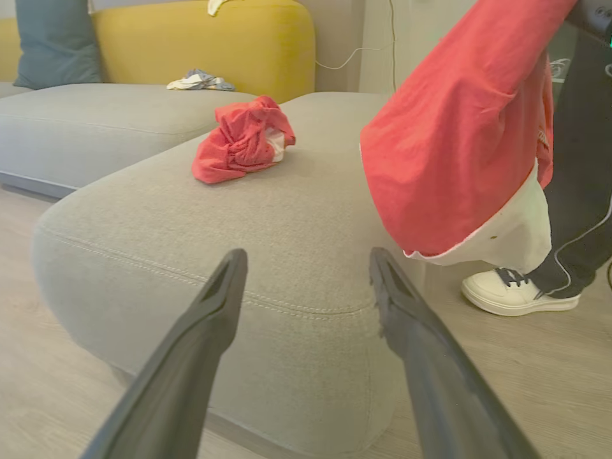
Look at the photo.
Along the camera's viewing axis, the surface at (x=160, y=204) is forty-three centimetres out.
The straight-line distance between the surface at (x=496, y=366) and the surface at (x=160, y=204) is sixty-eight centimetres.
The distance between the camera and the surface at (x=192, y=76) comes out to one hundred seventeen centimetres.
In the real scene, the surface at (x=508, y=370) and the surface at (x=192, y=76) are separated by one hundred thirty-two centimetres, point to point.
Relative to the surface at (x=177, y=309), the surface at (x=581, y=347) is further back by twenty-nine centimetres.
